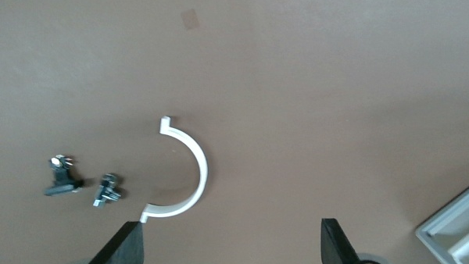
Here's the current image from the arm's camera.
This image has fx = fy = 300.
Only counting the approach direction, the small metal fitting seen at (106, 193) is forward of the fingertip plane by 35.0 centimeters.
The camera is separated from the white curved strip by 53.6 centimeters.
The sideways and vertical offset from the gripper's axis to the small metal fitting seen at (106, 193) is 24.4 centimeters to the left and 10.9 centimeters down.
